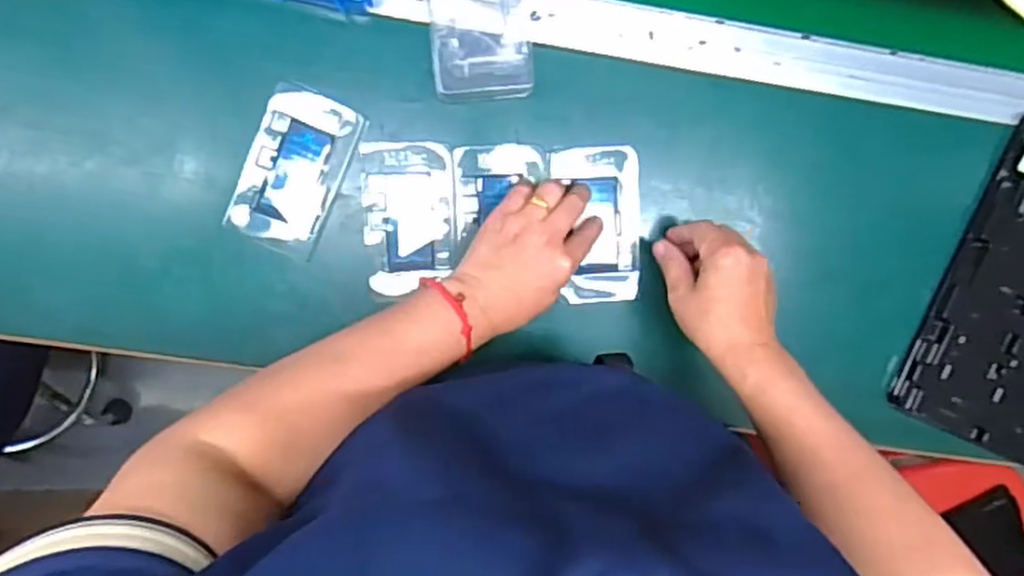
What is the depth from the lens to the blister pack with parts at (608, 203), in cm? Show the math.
Edges: (594, 146), (602, 303)
Actual span across the view ≈ 12.9 cm
Span in pixels = √((602 − 594)² + (303 − 146)²) = 157 px
Focal length ≈ 710 px
Depth = focal length × actual span ÷ span in pixels = 710 × 12.9 ÷ 157 = 58.3 cm
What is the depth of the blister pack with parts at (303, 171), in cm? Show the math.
Edges: (327, 97), (265, 246)
Actual span across the view ≈ 12.9 cm
Span in pixels = √((327 − 265)² + (246 − 97)²) = 161 px
Depth = focal length × actual span ÷ span in pixels = 710 × 12.9 ÷ 161 = 56.9 cm
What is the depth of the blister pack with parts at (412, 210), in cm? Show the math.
Edges: (406, 141), (409, 293)
Actual span across the view ≈ 12.3 cm
Span in pixels = √((409 − 406)² + (293 − 141)²) = 152 px
Depth = focal length × actual span ÷ span in pixels = 710 × 12.3 ÷ 152 = 57.5 cm
